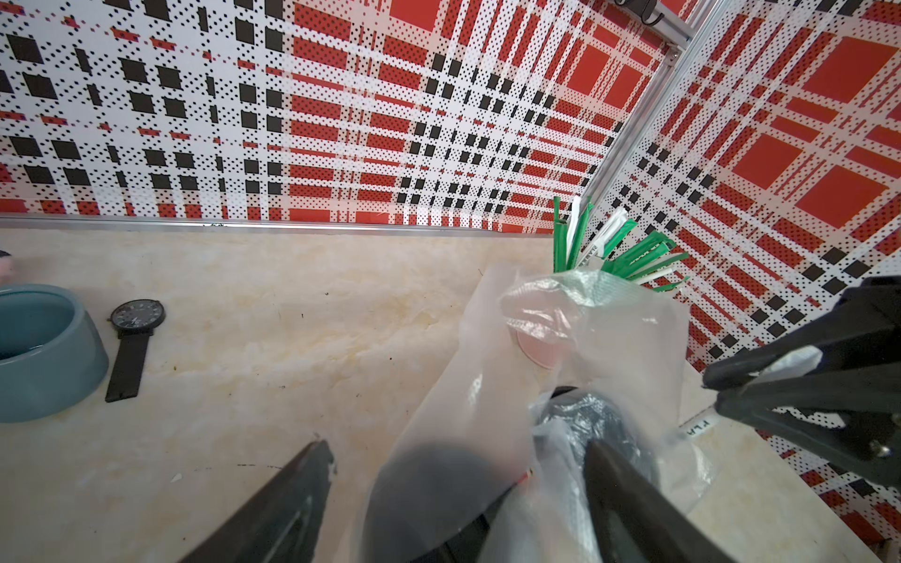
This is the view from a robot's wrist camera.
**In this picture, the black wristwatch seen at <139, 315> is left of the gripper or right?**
Going by the photo, left.

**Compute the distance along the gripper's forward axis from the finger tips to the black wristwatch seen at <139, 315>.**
0.217m.

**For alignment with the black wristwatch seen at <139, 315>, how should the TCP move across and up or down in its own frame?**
You'd move 0.332m left and 0.094m down.

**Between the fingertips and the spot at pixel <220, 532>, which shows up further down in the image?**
The spot at pixel <220, 532> is further down in the image.

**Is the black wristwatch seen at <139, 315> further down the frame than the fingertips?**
No.

